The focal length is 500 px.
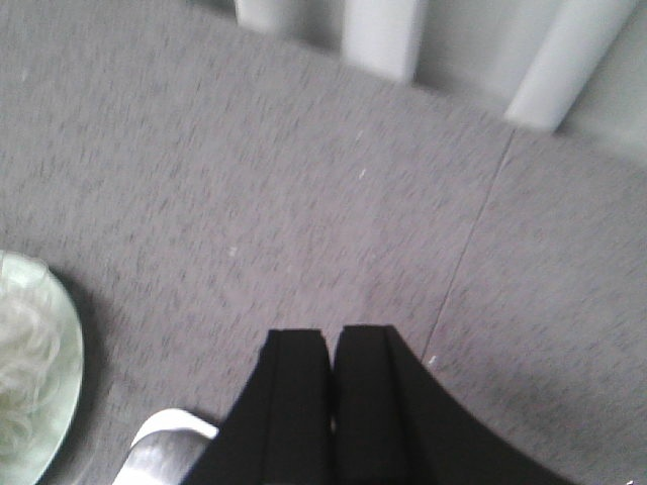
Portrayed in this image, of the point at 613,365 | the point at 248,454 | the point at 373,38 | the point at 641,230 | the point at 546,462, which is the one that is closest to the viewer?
the point at 248,454

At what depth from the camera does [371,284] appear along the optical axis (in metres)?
0.357

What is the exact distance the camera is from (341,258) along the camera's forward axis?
14.40 inches

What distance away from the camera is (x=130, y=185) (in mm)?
393

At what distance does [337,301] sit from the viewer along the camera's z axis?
1.153ft

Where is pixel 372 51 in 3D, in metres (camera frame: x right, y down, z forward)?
(0.044, -0.152, 0.424)

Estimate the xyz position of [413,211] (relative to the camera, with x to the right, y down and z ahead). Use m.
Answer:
(0.072, -0.015, 0.382)

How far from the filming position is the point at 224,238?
37.2 cm

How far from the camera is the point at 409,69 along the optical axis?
16.57 inches

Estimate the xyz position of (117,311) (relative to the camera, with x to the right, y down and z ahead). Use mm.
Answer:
(-140, 56, 346)

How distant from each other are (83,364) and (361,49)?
1.065 feet

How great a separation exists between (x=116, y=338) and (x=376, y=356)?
283 millimetres

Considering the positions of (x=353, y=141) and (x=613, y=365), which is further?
(x=353, y=141)

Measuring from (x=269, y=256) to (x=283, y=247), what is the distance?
0.49 inches

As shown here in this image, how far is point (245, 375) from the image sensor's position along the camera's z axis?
32.9cm

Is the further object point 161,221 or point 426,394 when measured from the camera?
point 161,221

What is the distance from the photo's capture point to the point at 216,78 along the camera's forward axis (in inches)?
17.34

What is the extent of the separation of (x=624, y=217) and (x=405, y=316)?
0.187 metres

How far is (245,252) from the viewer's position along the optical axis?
1.207ft

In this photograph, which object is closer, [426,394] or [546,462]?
[426,394]

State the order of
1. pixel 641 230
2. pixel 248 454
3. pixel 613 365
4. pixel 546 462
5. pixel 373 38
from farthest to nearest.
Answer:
1. pixel 373 38
2. pixel 641 230
3. pixel 613 365
4. pixel 546 462
5. pixel 248 454

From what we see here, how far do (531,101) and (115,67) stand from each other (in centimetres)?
35.5

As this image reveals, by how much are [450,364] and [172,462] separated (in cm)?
18.1
